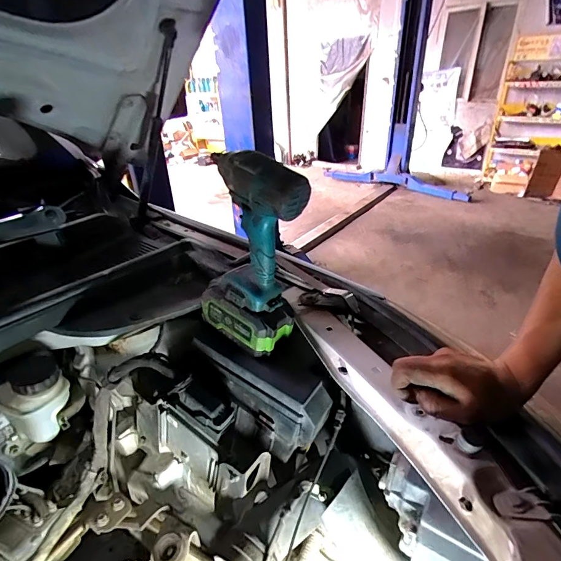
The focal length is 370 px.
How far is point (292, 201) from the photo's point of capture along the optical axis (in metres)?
0.426

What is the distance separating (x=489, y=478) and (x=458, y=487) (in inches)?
1.33

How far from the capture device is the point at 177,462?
60.8cm

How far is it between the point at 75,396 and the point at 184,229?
1.339ft

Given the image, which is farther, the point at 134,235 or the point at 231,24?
the point at 231,24

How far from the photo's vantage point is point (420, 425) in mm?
387

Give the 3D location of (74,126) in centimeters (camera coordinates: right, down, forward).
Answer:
(-36.9, -27.6, 66.1)

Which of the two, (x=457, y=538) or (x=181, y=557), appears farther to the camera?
(x=181, y=557)

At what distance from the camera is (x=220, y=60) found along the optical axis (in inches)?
82.41

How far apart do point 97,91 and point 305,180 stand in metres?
0.423

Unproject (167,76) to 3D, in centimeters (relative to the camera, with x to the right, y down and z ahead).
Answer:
(-18.6, -33.5, 60.7)

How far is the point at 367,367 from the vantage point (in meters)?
0.464

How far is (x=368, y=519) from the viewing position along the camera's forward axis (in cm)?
46.0

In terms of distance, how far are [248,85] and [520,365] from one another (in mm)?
2248

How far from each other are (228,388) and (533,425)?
0.374 metres

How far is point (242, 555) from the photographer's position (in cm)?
43.2

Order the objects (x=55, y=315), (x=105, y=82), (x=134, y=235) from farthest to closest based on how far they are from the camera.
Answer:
(x=134, y=235) > (x=105, y=82) > (x=55, y=315)

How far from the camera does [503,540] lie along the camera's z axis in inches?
12.15

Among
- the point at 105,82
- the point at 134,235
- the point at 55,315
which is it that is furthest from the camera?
the point at 134,235

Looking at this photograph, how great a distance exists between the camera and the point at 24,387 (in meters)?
0.429

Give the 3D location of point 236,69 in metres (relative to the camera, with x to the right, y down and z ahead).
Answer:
(-0.253, -1.212, 2.117)

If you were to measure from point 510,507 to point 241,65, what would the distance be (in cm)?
231.0

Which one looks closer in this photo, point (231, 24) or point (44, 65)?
point (44, 65)
